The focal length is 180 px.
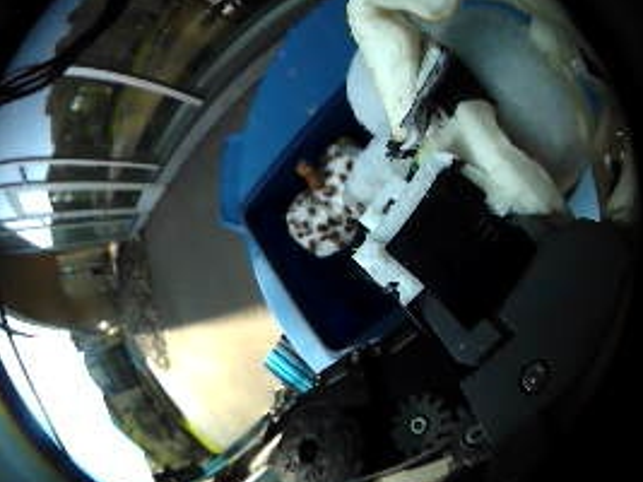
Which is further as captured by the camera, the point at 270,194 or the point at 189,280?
the point at 189,280

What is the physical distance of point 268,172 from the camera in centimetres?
20.5

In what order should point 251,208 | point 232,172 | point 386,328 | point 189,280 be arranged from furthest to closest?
1. point 189,280
2. point 232,172
3. point 251,208
4. point 386,328

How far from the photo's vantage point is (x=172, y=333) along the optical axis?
2.814 m

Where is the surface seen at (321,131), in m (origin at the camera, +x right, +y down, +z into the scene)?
(0.002, -0.122, 0.185)

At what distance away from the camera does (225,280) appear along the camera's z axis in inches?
63.81

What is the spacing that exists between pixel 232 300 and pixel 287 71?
1822 mm

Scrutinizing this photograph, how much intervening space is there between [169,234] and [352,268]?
2.805m

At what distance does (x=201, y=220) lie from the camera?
1652 millimetres

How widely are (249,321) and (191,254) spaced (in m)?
1.056

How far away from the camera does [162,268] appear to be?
2413mm

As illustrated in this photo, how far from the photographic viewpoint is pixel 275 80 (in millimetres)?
273

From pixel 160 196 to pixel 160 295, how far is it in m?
1.999

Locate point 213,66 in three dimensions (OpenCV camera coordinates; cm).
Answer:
(-87.6, -142.0, 92.3)

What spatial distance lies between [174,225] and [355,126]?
103.35 inches

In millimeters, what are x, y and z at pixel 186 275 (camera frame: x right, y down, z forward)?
(-1704, 498, 1991)

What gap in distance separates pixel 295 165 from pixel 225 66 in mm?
1665

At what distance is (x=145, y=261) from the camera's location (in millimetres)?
2912

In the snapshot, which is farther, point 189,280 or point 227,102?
point 189,280

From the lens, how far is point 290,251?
265 mm

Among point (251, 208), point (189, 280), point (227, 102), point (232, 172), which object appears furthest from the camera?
point (189, 280)

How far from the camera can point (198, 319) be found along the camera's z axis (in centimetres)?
205.1

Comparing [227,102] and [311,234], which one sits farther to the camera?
[227,102]
